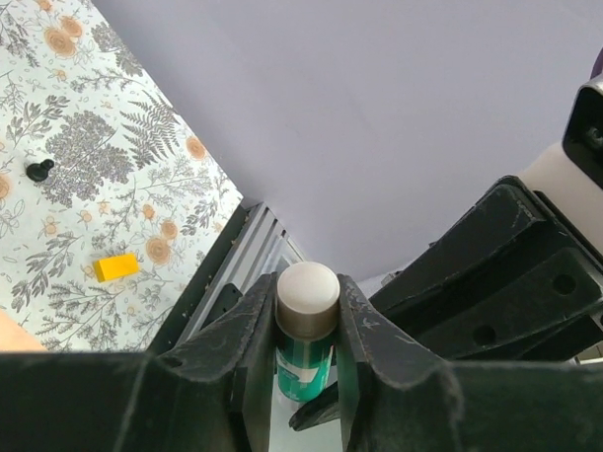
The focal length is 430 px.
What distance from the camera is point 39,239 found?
1.504ft

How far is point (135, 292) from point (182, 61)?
0.394 meters

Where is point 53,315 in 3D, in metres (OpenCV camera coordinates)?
(-0.257, 0.093, 0.442)

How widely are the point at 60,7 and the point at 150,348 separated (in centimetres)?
48.0

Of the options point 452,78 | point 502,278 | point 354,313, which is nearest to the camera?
point 354,313

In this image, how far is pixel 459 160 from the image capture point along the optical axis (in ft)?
2.285

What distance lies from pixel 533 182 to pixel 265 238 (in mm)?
644

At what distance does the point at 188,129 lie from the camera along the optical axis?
2.377ft

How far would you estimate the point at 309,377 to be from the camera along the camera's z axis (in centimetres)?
14.4

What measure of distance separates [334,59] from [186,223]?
13.22 inches

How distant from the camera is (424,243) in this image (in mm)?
811

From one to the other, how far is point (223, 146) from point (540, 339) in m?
0.678

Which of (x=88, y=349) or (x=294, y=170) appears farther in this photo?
(x=294, y=170)

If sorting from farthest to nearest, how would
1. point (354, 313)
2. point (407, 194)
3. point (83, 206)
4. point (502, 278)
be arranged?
point (407, 194)
point (83, 206)
point (502, 278)
point (354, 313)

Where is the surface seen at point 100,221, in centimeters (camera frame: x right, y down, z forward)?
(-24.7, -0.5, 52.5)

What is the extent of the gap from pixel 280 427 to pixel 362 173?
44.2 centimetres

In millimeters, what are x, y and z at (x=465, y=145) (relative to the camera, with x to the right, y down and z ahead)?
(265, -130, 679)

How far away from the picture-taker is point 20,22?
1.736 feet

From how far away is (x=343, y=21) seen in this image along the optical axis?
613mm

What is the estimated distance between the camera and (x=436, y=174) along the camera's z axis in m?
0.721

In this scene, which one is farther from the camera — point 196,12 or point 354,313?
point 196,12

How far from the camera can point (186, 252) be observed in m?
0.624

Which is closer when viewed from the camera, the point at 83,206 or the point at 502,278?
the point at 502,278
